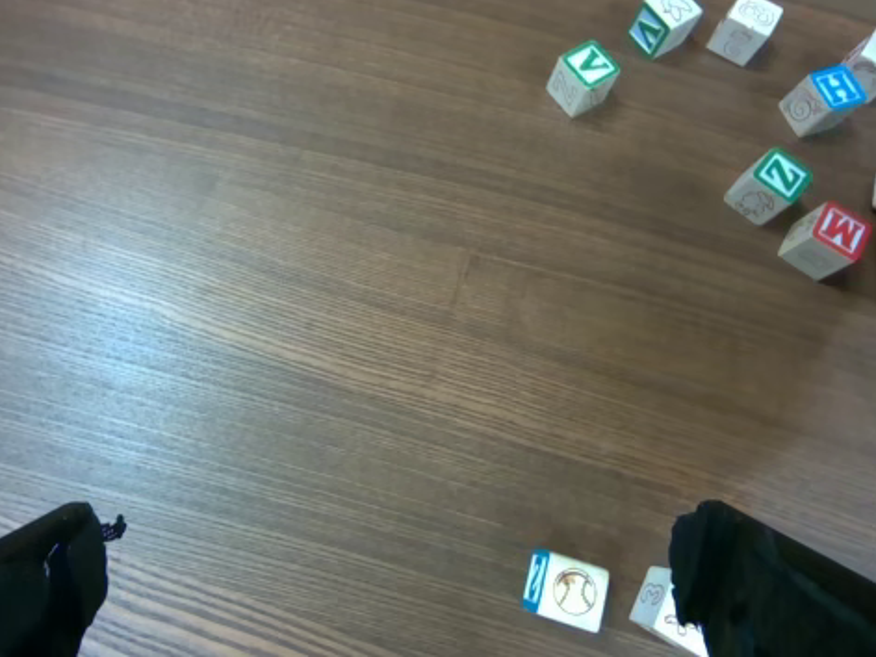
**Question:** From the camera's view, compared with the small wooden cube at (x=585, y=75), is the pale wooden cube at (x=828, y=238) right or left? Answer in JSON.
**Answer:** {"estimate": "right"}

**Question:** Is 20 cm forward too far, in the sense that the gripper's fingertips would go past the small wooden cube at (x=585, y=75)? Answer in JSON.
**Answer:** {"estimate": false}

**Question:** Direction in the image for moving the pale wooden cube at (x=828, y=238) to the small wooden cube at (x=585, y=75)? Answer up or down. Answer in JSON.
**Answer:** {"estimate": "up"}

